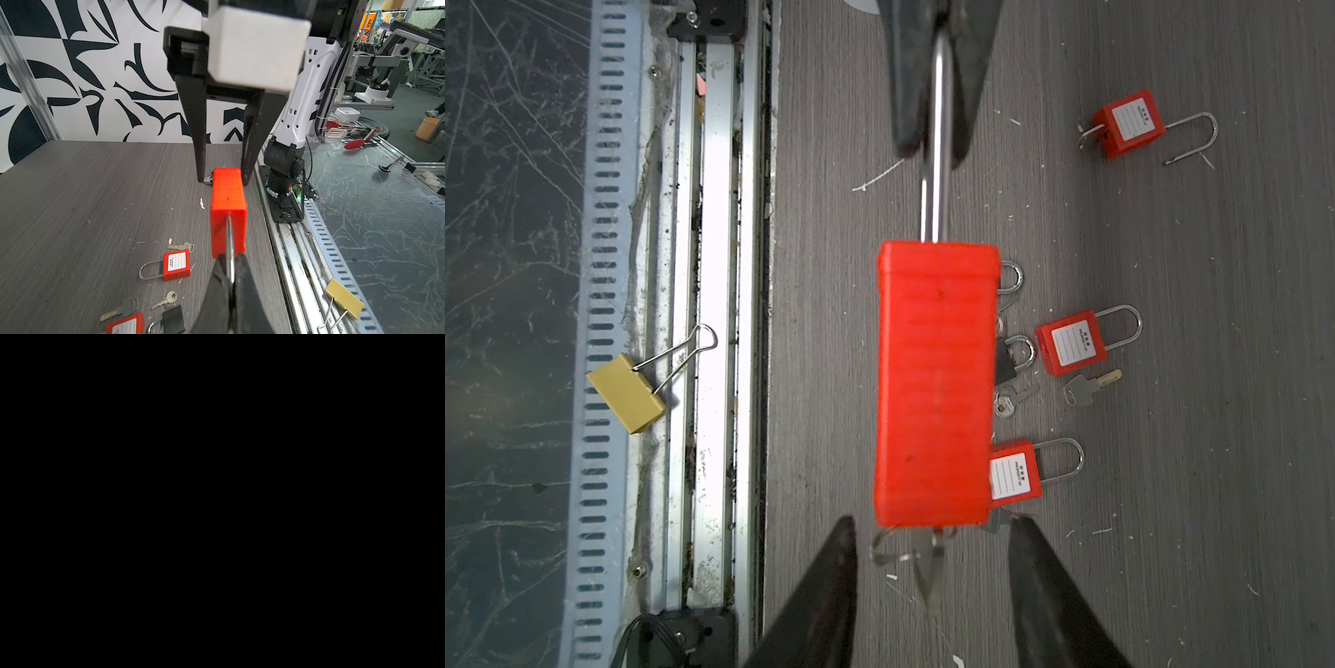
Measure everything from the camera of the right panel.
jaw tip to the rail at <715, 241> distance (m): 0.31
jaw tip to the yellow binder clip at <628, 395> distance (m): 0.30
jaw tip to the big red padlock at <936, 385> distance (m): 0.04
